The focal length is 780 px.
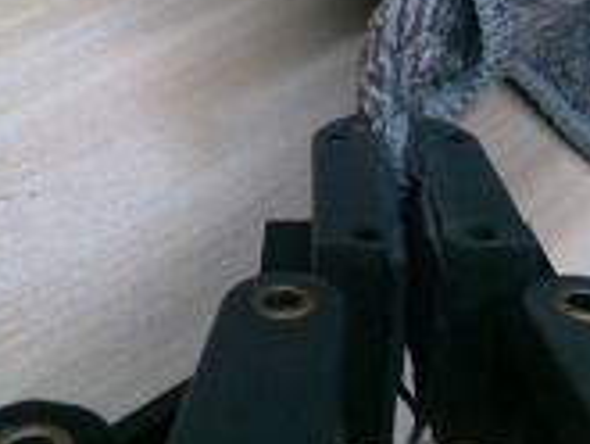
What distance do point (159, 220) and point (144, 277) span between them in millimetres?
11

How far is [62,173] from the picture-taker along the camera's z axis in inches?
5.04

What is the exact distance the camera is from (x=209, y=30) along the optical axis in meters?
0.15

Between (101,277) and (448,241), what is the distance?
2.47 inches

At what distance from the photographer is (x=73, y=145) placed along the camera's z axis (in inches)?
5.16

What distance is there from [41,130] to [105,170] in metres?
0.01

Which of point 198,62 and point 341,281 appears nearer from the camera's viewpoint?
point 341,281

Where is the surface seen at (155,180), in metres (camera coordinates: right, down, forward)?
(-0.023, -0.007, 0.131)

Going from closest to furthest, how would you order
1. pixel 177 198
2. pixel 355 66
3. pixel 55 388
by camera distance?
pixel 55 388 → pixel 177 198 → pixel 355 66

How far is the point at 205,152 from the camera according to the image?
0.14 m

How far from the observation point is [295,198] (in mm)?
137

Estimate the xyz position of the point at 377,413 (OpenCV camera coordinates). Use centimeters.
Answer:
(0.8, 1.9, 8.1)

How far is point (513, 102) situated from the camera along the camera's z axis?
0.534 feet

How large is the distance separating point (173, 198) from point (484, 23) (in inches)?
2.27

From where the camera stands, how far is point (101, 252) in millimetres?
123

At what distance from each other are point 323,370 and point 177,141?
8.1 cm

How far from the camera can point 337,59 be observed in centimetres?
15.7

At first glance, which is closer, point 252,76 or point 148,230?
point 148,230

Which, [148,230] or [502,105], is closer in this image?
[148,230]

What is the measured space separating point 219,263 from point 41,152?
35 millimetres

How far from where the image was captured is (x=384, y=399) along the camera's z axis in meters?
0.08

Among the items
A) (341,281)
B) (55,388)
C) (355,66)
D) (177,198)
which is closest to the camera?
(341,281)

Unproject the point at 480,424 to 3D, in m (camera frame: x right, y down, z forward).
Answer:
(0.019, 0.020, 0.080)
